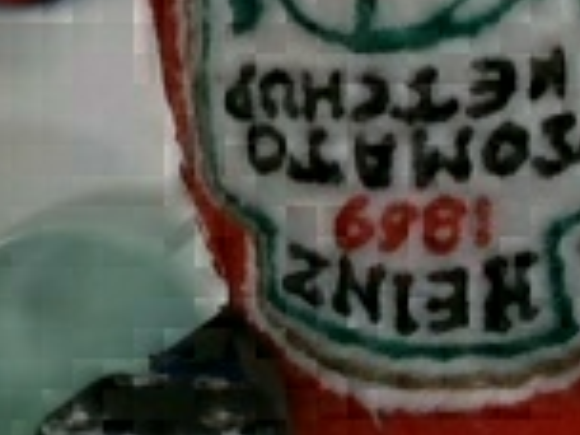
What is the Euclidean distance between the ketchup near [433, 70] and the spot at pixel [368, 341]? Roughly is fine. Tell me briefly. Don't guess: give None if it isn't shown.
Answer:
About 34 mm apart.
What's the camera depth reading for the spot at pixel [249, 249]? Roughly is fine. Tell me briefly.
Answer:
Maybe 146 mm.
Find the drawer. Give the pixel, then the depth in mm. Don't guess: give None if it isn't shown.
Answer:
None
distance from camera to the spot at pixel [517, 299]? Roughly is fine. Tell me briefly.
Answer:
Around 144 mm.
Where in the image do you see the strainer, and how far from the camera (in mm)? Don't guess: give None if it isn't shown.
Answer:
None
